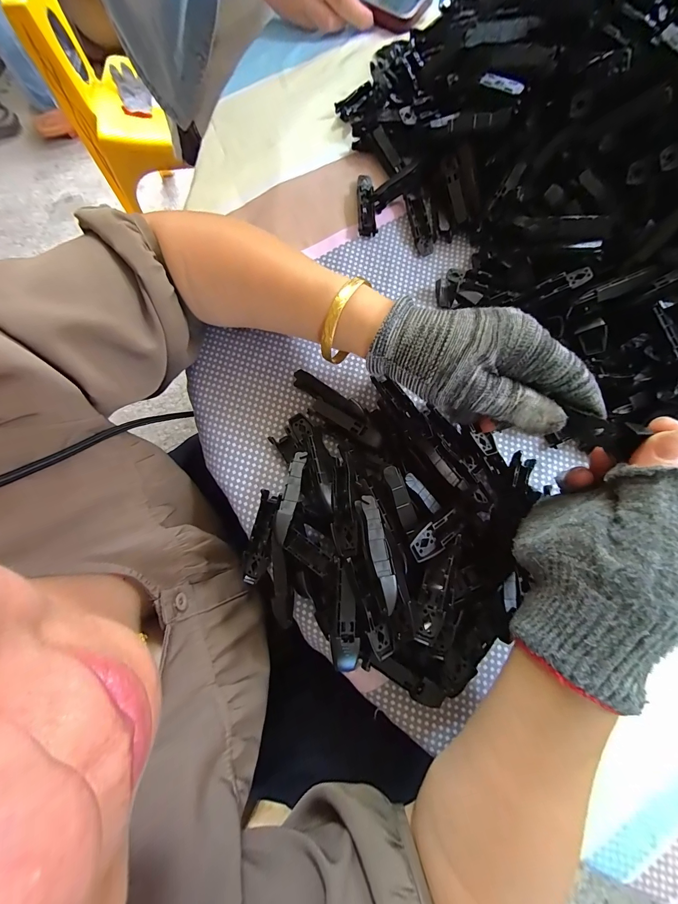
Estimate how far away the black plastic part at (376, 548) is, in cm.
20.1
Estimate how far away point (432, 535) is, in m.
0.206
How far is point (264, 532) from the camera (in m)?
0.250
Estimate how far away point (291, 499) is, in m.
0.235
